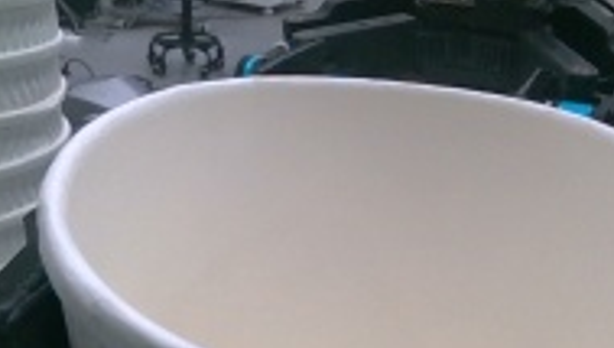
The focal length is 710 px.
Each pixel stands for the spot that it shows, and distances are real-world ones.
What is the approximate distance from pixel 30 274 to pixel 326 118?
0.042m

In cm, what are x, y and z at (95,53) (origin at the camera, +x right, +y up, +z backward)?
(-95.4, 54.0, -323.6)

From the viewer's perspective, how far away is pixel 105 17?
392.1cm

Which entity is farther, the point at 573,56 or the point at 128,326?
the point at 573,56

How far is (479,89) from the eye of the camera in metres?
0.241

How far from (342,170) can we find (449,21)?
16.9 cm

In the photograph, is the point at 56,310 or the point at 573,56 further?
the point at 573,56

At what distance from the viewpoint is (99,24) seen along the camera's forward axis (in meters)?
3.757

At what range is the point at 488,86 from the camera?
0.785ft

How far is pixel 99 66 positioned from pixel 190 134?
3.120 metres

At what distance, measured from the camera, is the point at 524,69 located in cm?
22.8

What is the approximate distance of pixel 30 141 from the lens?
0.198 meters

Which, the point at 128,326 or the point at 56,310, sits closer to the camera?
the point at 128,326

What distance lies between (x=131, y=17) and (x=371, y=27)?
3.955 metres

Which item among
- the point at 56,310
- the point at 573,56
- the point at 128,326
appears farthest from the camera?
the point at 573,56

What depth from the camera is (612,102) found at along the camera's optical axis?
20.9cm

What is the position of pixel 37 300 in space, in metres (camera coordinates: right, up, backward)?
(-0.029, -0.013, -0.074)

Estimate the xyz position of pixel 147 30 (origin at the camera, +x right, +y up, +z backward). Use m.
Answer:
(-0.840, 0.750, -3.788)

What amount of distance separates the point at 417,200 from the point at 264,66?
0.550 feet

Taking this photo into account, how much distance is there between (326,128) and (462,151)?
0.018 m

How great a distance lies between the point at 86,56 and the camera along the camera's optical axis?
3.177m

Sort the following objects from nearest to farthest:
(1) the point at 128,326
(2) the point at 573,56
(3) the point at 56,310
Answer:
(1) the point at 128,326 < (3) the point at 56,310 < (2) the point at 573,56

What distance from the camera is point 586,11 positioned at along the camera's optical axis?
23.8 centimetres
